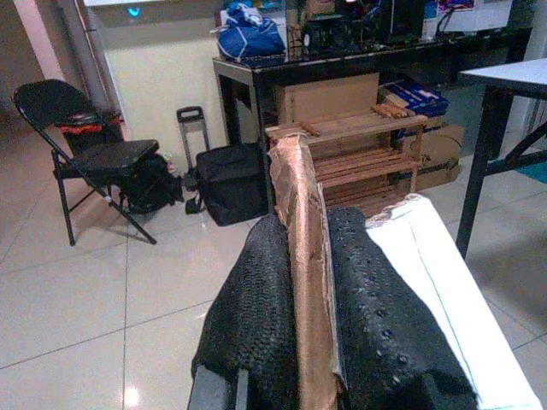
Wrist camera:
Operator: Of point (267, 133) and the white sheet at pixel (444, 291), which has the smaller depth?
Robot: the white sheet at pixel (444, 291)
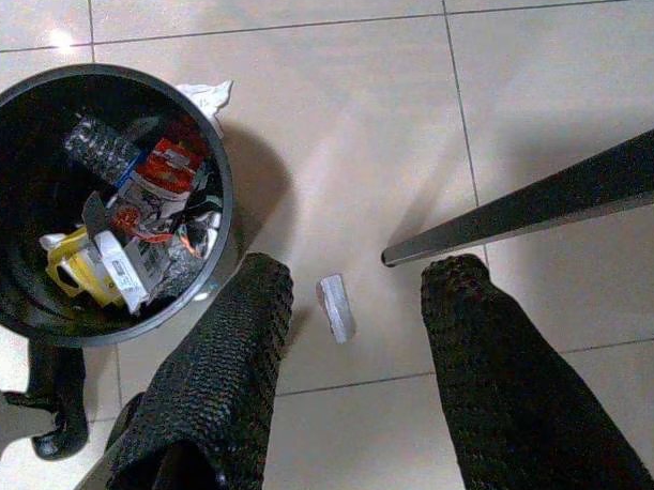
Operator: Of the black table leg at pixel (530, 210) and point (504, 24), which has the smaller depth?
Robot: the black table leg at pixel (530, 210)
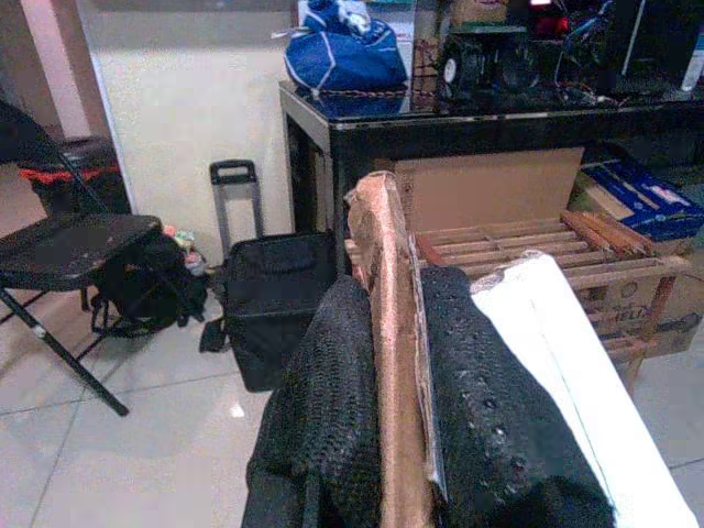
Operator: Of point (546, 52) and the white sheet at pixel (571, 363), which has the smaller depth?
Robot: the white sheet at pixel (571, 363)
